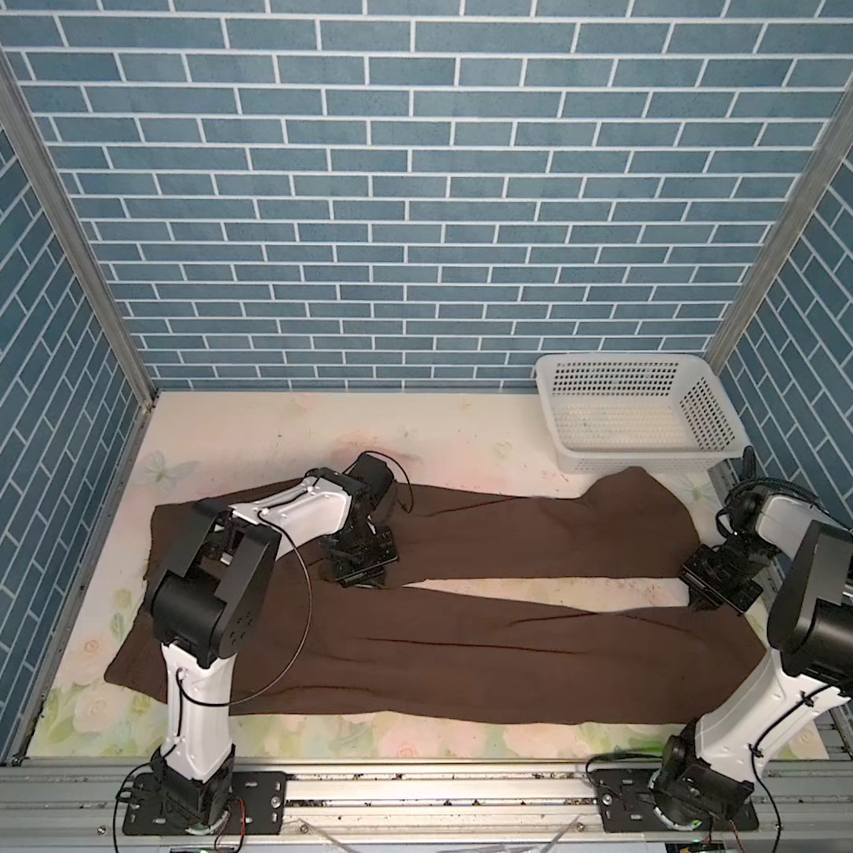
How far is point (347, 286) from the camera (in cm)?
106.6
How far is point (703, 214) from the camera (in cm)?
96.4
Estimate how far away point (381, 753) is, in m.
0.797
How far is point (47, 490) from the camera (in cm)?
92.3
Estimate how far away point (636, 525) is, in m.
1.011
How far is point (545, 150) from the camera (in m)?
0.880
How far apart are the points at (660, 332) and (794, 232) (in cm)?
27.2
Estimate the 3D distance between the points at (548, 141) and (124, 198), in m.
0.678
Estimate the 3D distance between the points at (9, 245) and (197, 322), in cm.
33.5
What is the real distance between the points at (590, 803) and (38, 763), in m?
0.755
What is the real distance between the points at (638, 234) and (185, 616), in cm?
92.4
